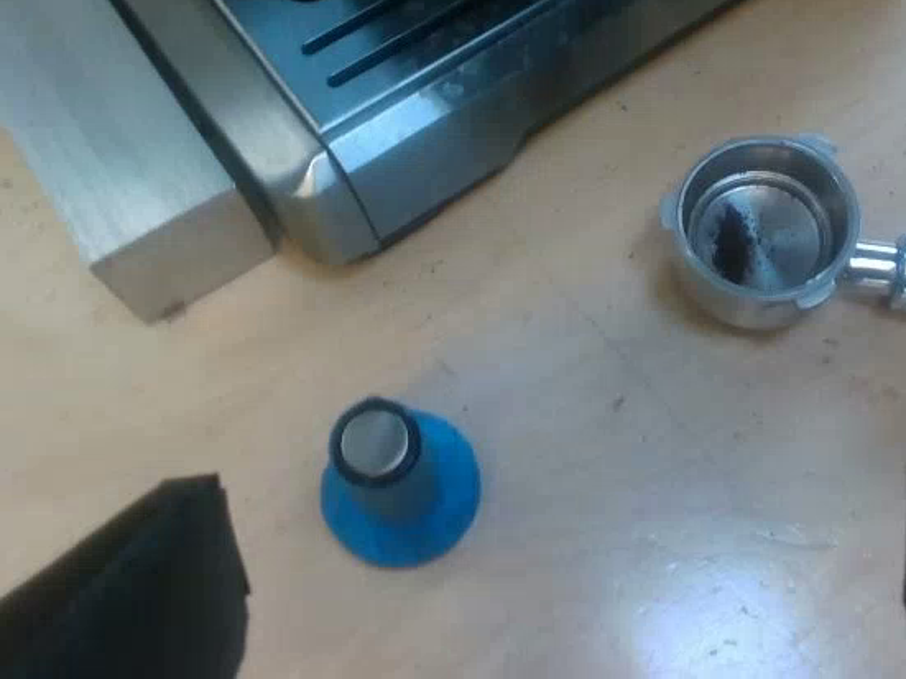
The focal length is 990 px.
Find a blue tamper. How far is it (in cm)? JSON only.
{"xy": [397, 482], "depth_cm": 26.1}
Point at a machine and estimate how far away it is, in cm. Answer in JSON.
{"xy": [428, 104], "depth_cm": 32.0}
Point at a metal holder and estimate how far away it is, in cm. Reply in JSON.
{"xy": [767, 230], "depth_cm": 34.0}
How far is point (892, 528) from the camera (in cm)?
32.3
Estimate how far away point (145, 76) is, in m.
0.327
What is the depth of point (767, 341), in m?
0.347
